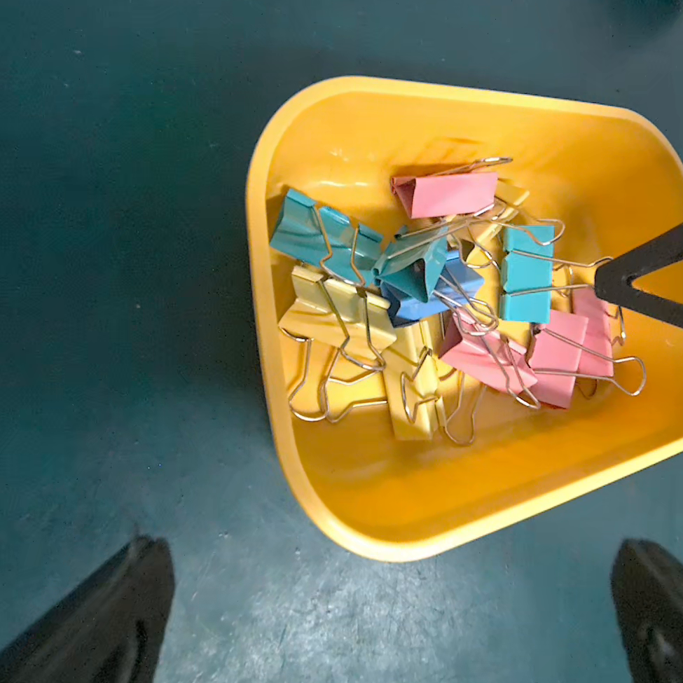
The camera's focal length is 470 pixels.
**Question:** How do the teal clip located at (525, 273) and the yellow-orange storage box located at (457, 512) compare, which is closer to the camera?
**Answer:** The yellow-orange storage box

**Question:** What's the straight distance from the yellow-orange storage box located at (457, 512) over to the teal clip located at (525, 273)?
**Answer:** ~128 millimeters

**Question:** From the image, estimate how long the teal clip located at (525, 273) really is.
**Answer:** ~50 millimeters

